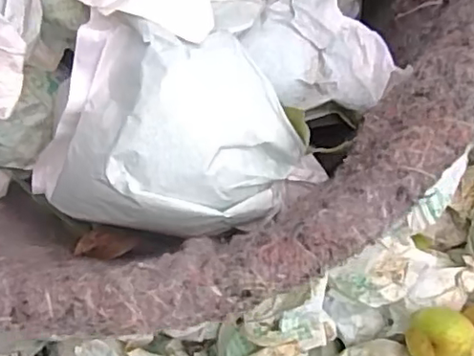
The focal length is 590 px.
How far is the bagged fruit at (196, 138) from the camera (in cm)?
27.3
